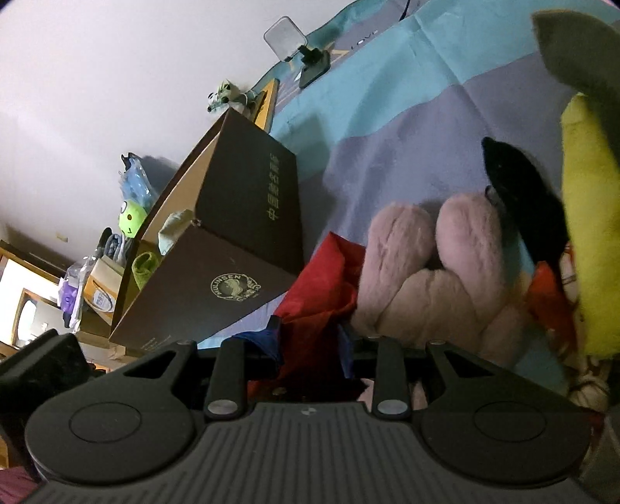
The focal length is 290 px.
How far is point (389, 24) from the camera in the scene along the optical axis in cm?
33.8

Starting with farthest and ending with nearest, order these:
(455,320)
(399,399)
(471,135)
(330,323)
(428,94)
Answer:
1. (428,94)
2. (471,135)
3. (330,323)
4. (455,320)
5. (399,399)

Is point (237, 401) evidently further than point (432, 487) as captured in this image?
Yes

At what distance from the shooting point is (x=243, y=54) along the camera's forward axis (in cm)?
52.8

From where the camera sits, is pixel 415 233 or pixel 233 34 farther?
pixel 233 34

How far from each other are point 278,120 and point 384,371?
0.472m

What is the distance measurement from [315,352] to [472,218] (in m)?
0.095

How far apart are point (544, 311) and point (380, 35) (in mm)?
399

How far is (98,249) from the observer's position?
0.785m

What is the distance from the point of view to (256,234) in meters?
0.223

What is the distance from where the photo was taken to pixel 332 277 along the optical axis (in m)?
0.150

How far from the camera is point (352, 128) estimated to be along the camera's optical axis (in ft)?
0.888

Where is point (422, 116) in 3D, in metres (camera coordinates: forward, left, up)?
(0.215, -0.096, 0.117)

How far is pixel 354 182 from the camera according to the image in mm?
241

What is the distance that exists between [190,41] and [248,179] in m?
0.526

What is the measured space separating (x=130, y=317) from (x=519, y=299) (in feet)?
1.117

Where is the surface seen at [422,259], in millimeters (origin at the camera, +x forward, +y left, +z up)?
(132, -54, -3)

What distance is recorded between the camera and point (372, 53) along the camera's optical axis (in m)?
0.315

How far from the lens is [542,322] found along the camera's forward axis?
0.096 meters

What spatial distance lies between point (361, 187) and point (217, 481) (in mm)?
223

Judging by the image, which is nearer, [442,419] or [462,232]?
[442,419]

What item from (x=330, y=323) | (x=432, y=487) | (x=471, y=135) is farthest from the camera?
(x=471, y=135)

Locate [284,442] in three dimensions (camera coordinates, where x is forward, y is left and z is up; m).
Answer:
(0.049, 0.005, -0.038)
